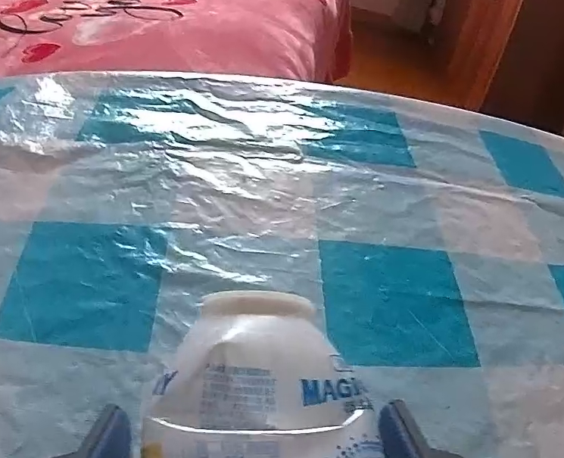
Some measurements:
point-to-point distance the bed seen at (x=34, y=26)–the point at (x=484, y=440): 70.1 centimetres
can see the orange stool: no
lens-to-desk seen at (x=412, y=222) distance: 20.0 centimetres
